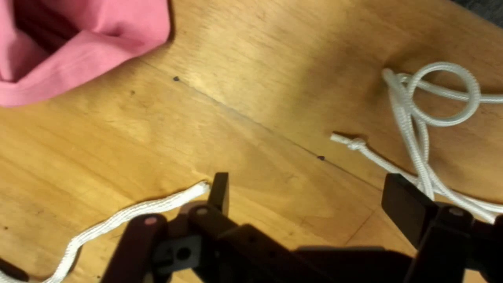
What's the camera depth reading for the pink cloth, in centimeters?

about 23.8 cm

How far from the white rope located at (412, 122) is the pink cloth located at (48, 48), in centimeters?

about 30.0 cm

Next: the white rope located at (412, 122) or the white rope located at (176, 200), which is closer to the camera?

the white rope located at (412, 122)

